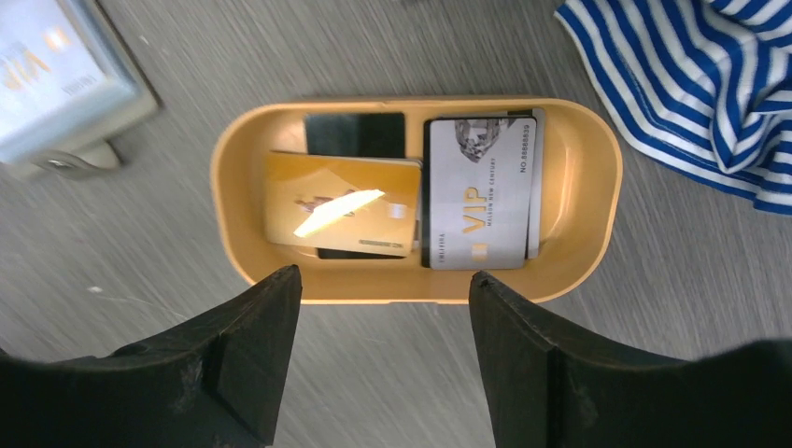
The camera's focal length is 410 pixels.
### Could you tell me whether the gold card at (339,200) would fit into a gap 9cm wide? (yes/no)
Yes.

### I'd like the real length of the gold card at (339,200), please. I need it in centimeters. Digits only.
8.4

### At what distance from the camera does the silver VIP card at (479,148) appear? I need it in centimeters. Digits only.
21.2

